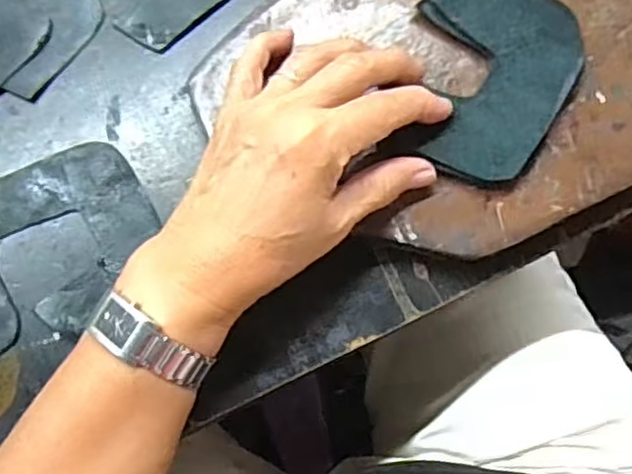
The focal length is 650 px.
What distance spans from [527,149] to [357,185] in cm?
8.7

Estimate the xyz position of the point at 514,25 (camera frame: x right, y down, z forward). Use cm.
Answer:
(9.6, -10.3, 34.5)

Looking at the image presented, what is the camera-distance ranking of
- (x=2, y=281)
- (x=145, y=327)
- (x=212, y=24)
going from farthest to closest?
1. (x=212, y=24)
2. (x=2, y=281)
3. (x=145, y=327)

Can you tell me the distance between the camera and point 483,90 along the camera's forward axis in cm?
33.8

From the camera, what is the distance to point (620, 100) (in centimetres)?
35.1

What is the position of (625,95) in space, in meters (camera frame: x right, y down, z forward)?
(0.152, -0.069, 0.352)

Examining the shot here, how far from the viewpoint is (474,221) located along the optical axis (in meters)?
0.33

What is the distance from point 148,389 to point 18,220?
0.13 metres

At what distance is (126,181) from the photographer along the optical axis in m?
0.34

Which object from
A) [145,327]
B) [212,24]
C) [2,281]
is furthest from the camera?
[212,24]

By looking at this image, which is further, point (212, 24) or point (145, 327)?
point (212, 24)

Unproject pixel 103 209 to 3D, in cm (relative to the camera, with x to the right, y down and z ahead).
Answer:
(-11.4, -1.4, 33.7)

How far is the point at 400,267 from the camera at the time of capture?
0.35 meters

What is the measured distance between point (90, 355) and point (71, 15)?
19.6 cm

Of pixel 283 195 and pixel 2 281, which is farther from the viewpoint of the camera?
pixel 2 281

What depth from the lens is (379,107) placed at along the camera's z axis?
0.30 meters

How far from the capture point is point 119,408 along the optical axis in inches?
10.60

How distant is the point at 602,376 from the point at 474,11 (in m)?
0.24

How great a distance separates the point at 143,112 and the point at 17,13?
8.8 centimetres

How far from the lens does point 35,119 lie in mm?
345

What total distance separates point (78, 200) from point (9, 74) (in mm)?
79

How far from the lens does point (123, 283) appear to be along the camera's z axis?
0.28 metres

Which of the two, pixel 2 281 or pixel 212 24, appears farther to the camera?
pixel 212 24
